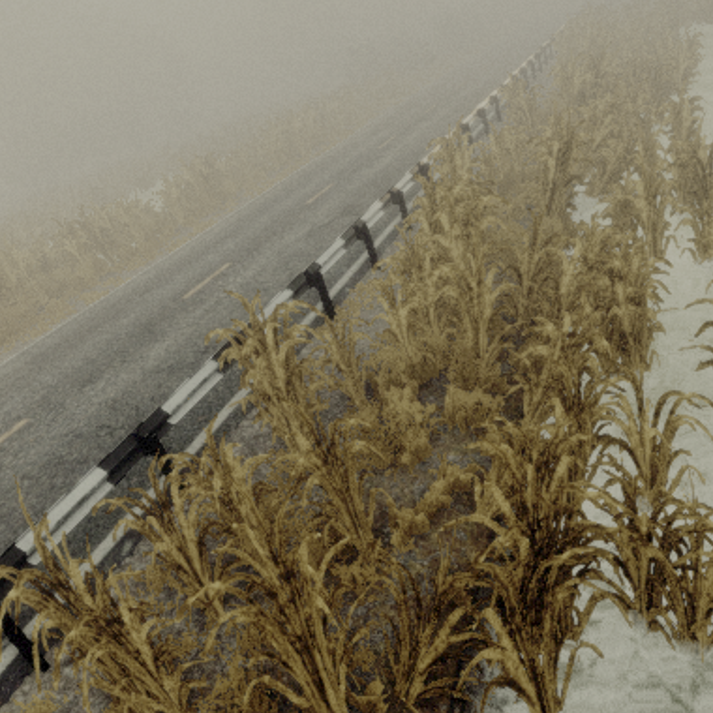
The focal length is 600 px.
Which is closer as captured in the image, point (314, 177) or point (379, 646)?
point (379, 646)

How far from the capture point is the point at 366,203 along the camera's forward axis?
592 inches

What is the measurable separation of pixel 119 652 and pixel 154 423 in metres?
3.14

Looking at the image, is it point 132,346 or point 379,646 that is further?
point 132,346

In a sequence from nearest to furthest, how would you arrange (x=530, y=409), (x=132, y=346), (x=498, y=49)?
(x=530, y=409) < (x=132, y=346) < (x=498, y=49)

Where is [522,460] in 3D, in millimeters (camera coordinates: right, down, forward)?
(1247, 770, 4508)

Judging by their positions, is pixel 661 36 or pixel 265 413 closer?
pixel 265 413

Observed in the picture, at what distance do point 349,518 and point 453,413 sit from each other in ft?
6.34

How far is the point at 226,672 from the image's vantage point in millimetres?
4636

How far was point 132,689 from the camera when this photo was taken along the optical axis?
423 cm

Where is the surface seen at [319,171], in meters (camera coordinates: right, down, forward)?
(-1.27, -6.52, 20.89)

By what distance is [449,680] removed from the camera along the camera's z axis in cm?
373

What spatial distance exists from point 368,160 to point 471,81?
1446 cm

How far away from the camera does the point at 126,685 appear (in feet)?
13.7

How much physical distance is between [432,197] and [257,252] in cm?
640

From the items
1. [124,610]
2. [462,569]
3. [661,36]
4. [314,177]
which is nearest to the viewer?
[124,610]

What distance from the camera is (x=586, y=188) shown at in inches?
481
